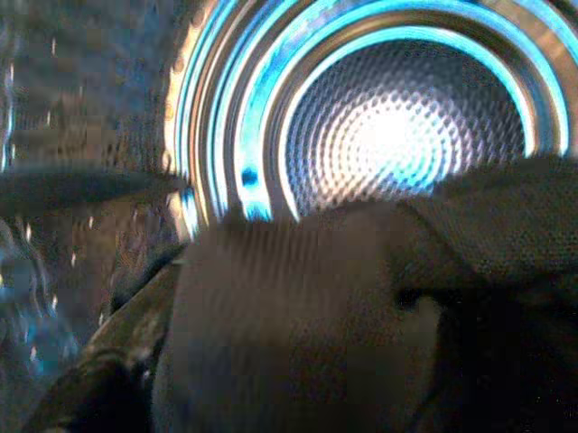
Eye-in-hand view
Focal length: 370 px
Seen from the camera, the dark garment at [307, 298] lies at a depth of 58 mm.
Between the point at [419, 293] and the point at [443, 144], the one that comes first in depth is the point at [419, 293].
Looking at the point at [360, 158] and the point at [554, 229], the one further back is the point at [360, 158].
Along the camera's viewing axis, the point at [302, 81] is 480 mm out.
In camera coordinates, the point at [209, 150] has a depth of 486 mm.
